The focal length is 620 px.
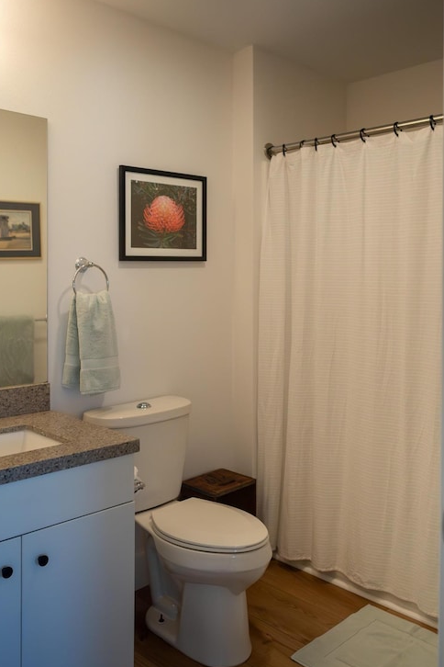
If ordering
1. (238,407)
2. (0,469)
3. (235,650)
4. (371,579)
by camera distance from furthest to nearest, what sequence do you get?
1. (238,407)
2. (371,579)
3. (235,650)
4. (0,469)

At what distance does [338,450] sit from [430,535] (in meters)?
0.51

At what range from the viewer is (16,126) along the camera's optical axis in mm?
2163

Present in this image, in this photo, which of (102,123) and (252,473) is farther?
(252,473)

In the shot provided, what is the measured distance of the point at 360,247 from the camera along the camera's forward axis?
8.63ft

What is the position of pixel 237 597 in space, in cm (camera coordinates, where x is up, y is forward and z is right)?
(-93, 217, 5)

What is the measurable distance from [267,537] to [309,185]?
5.04 feet

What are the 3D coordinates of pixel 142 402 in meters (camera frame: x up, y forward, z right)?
(-0.29, 2.56, -0.33)

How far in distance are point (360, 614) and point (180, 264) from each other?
1.67 meters

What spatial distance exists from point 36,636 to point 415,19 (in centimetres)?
273

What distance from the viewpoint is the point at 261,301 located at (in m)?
2.97

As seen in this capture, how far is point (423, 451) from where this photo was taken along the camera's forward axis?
2443 millimetres

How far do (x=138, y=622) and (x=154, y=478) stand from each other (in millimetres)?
576

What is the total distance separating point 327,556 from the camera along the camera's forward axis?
277cm

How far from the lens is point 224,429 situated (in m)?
3.09

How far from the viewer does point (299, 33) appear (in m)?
2.78

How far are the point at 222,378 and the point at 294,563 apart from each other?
3.10 feet

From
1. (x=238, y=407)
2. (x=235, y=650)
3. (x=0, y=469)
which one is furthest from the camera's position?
(x=238, y=407)

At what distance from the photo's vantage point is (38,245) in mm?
2259

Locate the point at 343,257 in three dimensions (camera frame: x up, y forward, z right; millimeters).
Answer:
(327, 2689, 526)

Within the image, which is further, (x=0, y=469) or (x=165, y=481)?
(x=165, y=481)

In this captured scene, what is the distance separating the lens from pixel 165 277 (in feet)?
9.06
